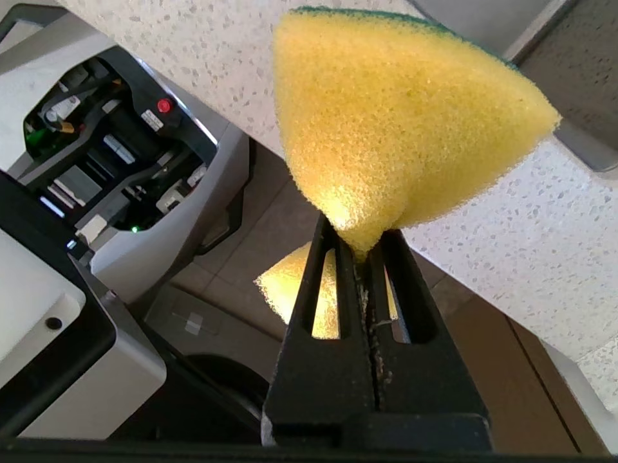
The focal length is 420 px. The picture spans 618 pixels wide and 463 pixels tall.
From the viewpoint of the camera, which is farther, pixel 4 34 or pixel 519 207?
pixel 4 34

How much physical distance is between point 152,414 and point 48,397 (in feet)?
0.268

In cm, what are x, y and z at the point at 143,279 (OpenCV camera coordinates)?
(-47.8, 13.8, 121.2)

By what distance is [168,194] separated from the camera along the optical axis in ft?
3.868

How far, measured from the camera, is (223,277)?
156.7 cm

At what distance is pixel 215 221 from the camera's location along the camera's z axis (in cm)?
117.6

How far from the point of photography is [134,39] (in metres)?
0.219

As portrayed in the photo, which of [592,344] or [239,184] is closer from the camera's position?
[592,344]

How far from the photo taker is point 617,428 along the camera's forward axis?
0.290 metres

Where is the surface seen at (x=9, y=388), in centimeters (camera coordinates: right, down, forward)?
(-23.7, 12.4, 33.1)

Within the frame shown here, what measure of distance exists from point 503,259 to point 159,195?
1.069 metres

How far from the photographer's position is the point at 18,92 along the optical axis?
1019 mm

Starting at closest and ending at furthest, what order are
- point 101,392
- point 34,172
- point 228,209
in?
1. point 101,392
2. point 34,172
3. point 228,209

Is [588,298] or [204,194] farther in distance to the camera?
[204,194]

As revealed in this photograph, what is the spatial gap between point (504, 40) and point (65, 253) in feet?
1.578

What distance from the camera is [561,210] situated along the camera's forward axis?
253 mm

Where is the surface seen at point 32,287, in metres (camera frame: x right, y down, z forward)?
(-0.195, 0.040, 0.295)

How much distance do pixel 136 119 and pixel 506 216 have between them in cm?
101.7

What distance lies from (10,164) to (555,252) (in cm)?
132.0

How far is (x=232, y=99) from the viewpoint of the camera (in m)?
0.232

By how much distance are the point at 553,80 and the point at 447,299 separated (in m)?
1.121

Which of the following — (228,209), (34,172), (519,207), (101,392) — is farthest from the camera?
(228,209)

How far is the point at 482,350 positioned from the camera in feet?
3.902
